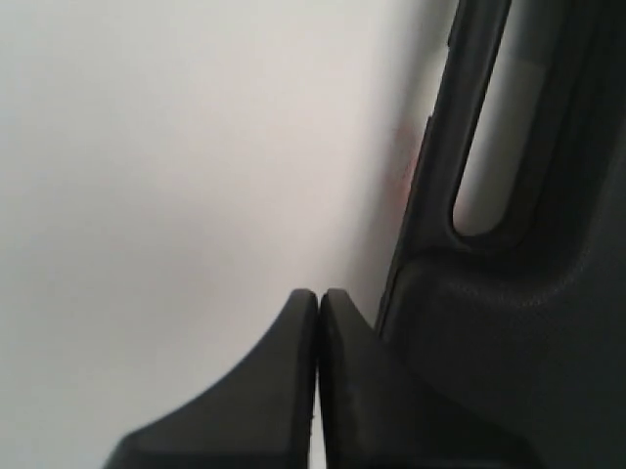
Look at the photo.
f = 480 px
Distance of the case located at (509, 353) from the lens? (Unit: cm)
15.0 centimeters

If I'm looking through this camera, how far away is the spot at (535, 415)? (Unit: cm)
15.3 centimeters

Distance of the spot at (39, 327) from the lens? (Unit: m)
0.222 meters

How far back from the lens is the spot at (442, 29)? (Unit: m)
0.187 meters

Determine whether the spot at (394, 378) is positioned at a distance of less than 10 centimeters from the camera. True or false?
true

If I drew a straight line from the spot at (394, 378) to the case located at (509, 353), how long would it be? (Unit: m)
0.089 meters

